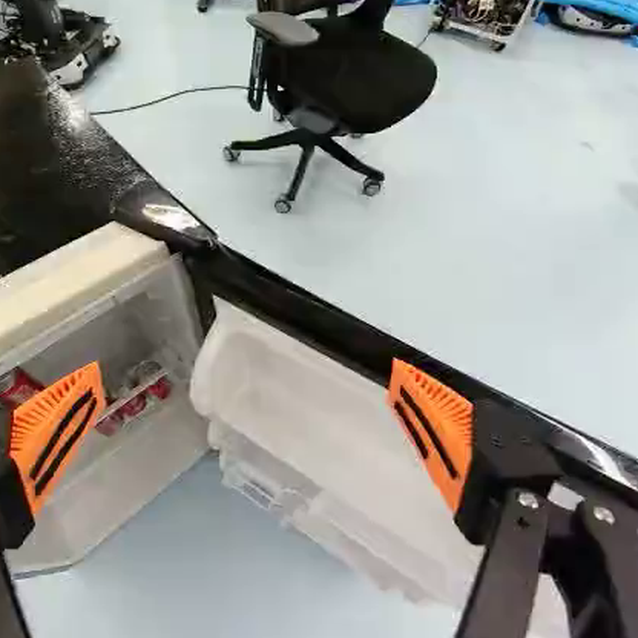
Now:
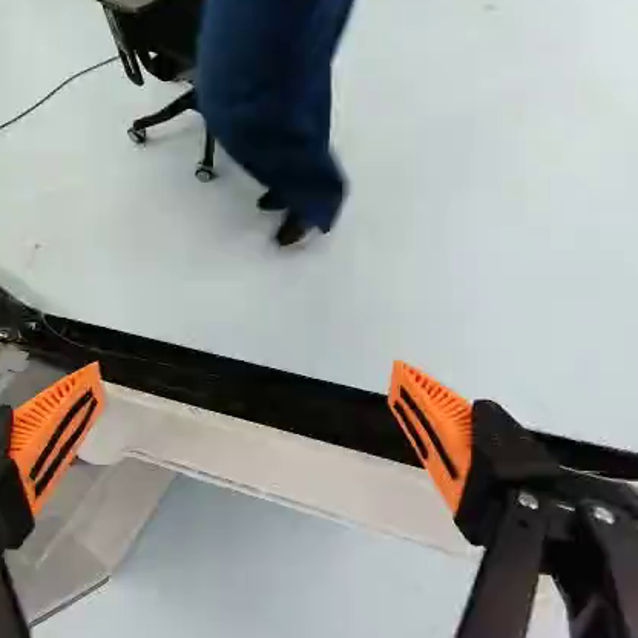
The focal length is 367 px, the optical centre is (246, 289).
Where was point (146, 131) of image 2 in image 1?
[241, 153]
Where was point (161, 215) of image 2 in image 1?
[232, 229]
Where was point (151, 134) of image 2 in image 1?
[244, 157]
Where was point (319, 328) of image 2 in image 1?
hidden
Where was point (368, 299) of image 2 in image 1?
hidden
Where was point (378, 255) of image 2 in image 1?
[431, 331]
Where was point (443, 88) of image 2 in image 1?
[528, 200]
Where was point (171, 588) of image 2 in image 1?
[131, 598]
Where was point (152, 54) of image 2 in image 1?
[280, 88]
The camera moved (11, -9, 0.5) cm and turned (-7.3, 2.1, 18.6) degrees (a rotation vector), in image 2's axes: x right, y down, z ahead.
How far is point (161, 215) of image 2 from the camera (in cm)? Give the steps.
In image 1: (232, 229)
Lens distortion: small
Corrected for the turn = (232, 229) rotated by (7.3, -2.1, -18.6) degrees = (191, 190)
Disparity in x = 191 − 161 = 30 px
Pixels from centre = 191 − 246 = -55 px
Depth = (focal length × move right − pixels from centre × move ahead) / disparity = (367 × 11 − (-55) × 0.5) / 30 = (4037 − (-27.5)) / 30 = 4064.5 / 30 = 135.5 cm
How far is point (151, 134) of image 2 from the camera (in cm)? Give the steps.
In image 1: (244, 157)
Lens distortion: small
Corrected for the turn = (244, 157) rotated by (7.3, -2.1, -18.6) degrees = (178, 112)
Disparity in x = 178 − 151 = 27 px
Pixels from centre = 178 − 246 = -68 px
Depth = (focal length × move right − pixels from centre × move ahead) / disparity = (367 × 11 − (-68) × 0.5) / 27 = (4037 − (-34)) / 27 = 4071 / 27 = 150.8 cm
